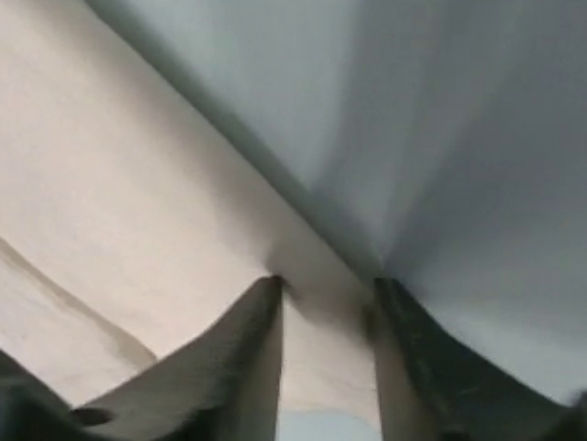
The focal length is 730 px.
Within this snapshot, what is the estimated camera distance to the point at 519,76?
10.5 cm

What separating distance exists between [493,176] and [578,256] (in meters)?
0.024

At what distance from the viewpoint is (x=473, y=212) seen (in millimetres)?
131

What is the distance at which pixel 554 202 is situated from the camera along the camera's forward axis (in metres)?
0.121

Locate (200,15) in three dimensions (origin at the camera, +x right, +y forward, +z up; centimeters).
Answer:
(-1.7, 12.5, 3.7)

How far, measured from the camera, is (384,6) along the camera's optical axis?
0.106 metres

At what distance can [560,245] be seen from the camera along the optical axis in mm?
128

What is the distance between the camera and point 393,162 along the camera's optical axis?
5.14 inches

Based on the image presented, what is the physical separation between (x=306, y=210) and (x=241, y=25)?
0.156 ft

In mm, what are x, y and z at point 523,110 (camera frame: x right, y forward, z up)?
(37, 110, 18)

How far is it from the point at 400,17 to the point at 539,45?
2.2 centimetres

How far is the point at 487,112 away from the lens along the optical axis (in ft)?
0.371

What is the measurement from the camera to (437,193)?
0.433 feet

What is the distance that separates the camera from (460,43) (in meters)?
0.106

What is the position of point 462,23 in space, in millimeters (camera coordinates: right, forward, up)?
(25, 103, 30)
